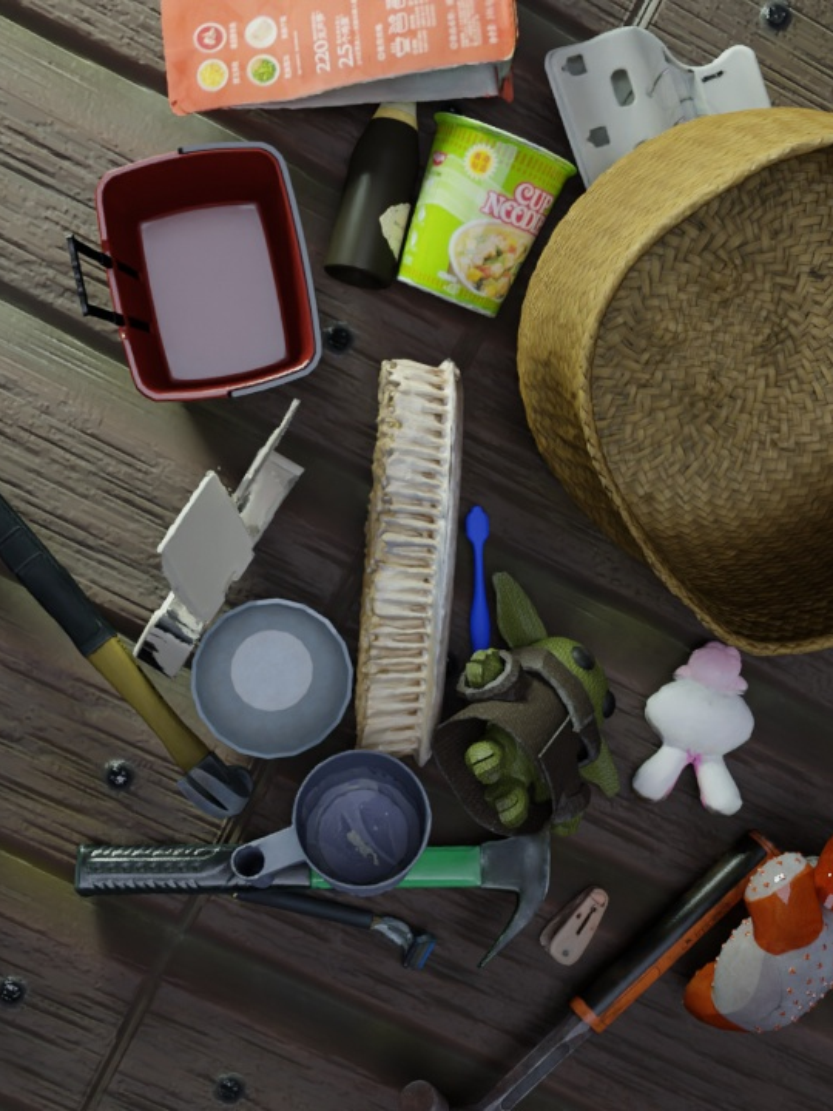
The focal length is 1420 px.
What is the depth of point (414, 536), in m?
0.90
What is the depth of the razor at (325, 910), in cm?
97.9
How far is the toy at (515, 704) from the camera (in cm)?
92.1
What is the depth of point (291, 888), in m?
0.94
